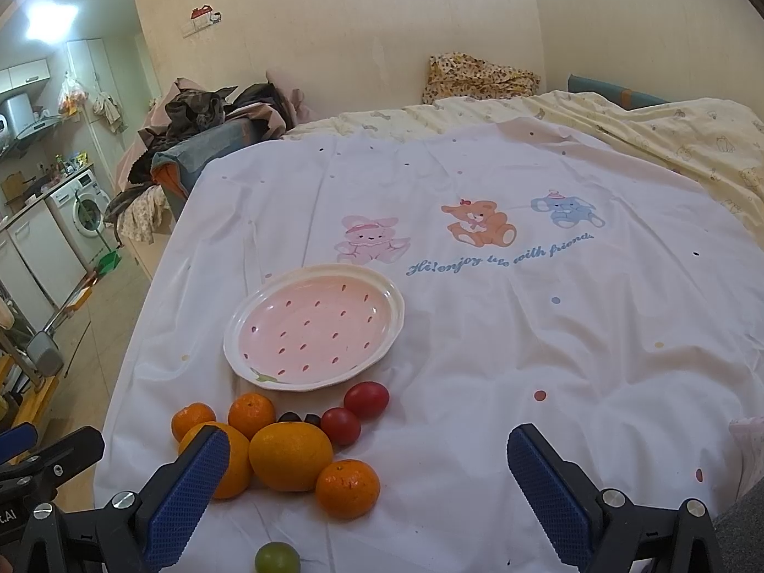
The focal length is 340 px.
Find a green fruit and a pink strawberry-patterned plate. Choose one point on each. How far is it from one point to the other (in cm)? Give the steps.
Green fruit: at (276, 562), depth ≈ 17.3 cm
Pink strawberry-patterned plate: at (316, 326), depth ≈ 38.5 cm
Gap in the image plane ≈ 15.2 cm
Depth gap = 38.5 − 17.3 = 21.2 cm
Total distance = √(gap in the image plane² + depth gap²) = √(15.2² + 21.2²) = 26.1 cm
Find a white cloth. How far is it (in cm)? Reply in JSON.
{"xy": [643, 316], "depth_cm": 27.2}
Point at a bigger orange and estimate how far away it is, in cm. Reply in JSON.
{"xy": [347, 488], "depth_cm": 20.3}
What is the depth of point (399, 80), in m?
1.35
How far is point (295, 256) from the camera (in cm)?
48.7
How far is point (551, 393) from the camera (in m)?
0.25
